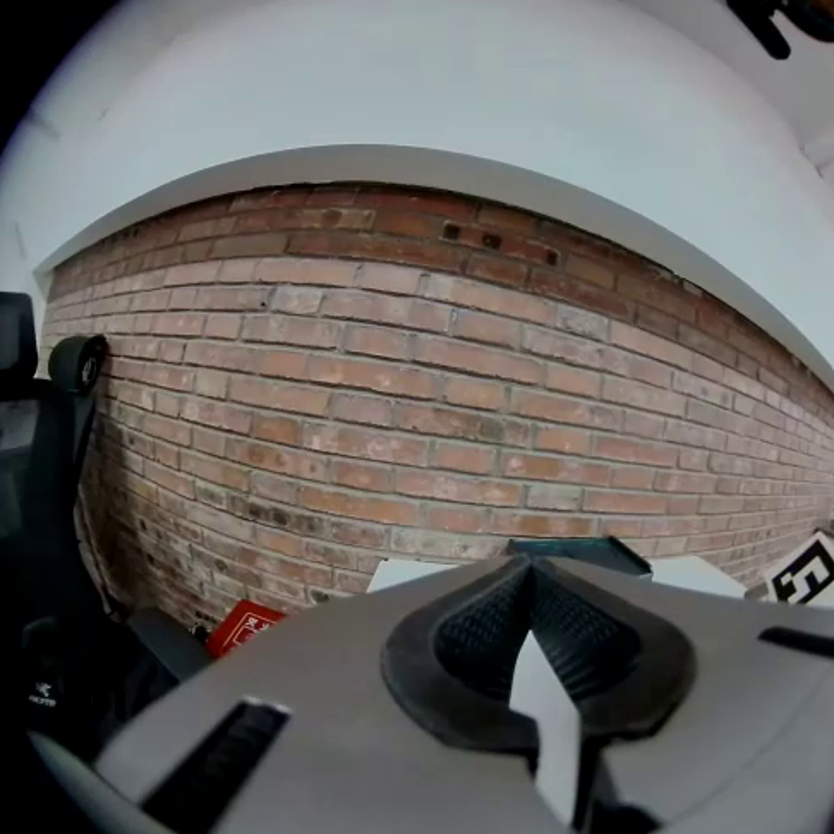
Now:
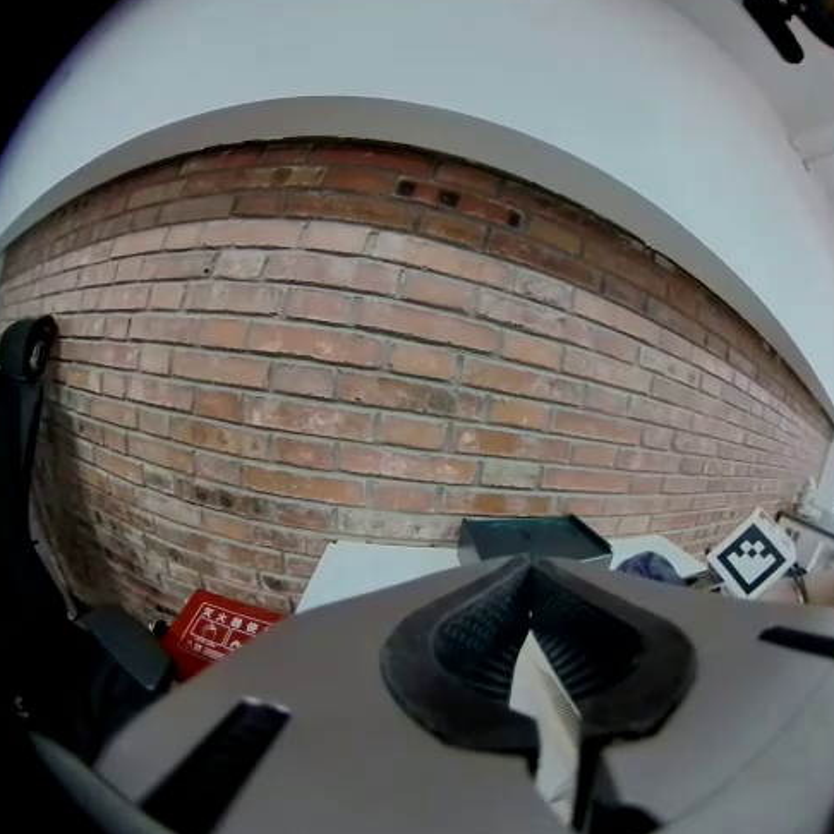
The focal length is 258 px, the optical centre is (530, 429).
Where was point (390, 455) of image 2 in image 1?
[442, 479]
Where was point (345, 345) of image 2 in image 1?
[403, 379]
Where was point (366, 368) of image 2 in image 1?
[422, 399]
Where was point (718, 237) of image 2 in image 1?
[741, 262]
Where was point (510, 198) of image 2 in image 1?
[547, 238]
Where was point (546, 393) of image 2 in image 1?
[587, 420]
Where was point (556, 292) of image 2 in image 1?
[594, 325]
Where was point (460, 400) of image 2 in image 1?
[508, 428]
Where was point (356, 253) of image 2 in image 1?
[409, 293]
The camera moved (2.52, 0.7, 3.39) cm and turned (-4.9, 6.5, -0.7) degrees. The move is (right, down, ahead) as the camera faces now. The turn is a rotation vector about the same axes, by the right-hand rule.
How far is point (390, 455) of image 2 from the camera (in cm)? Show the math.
Same point in image 1: (442, 479)
Lens distortion: too large to triangulate
Depth ~ 40.3 cm
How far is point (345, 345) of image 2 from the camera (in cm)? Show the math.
Same point in image 1: (403, 379)
Lens distortion: too large to triangulate
Depth ~ 34.7 cm
